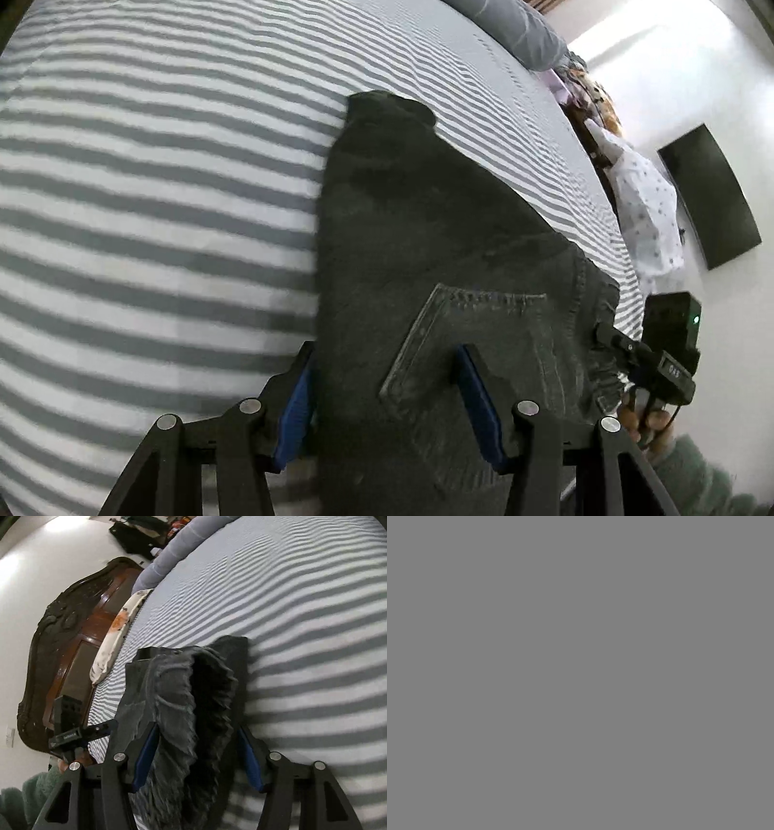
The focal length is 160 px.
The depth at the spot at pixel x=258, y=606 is 15.1 cm.
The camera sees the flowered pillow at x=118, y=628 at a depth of 79.8 cm.
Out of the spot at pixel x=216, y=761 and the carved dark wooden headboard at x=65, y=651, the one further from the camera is the carved dark wooden headboard at x=65, y=651.
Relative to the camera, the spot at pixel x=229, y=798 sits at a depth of 9.0 cm.
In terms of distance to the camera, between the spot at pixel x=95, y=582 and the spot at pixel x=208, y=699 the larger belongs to the spot at pixel x=95, y=582.
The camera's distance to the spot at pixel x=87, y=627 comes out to 113.3 cm.
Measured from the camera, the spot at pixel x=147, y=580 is 98.6 cm away.
